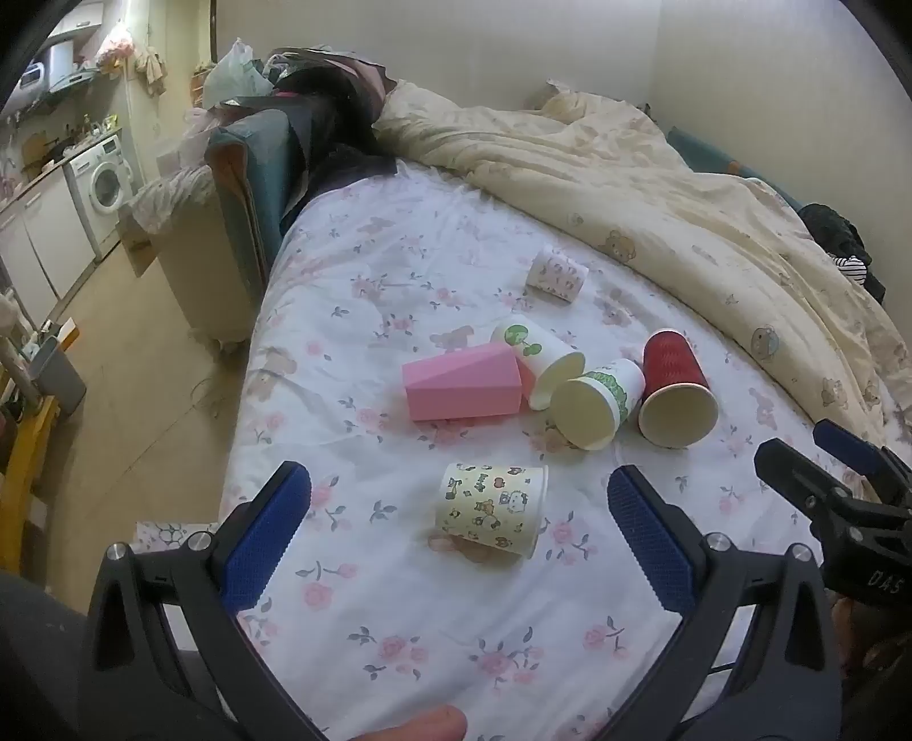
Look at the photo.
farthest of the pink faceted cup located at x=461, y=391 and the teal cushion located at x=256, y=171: teal cushion
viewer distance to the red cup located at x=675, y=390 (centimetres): 28.5
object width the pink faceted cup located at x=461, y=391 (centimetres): 6.0
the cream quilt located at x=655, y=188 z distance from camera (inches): 27.8
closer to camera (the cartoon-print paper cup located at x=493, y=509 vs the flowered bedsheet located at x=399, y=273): cartoon-print paper cup
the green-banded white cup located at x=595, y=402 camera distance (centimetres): 28.0
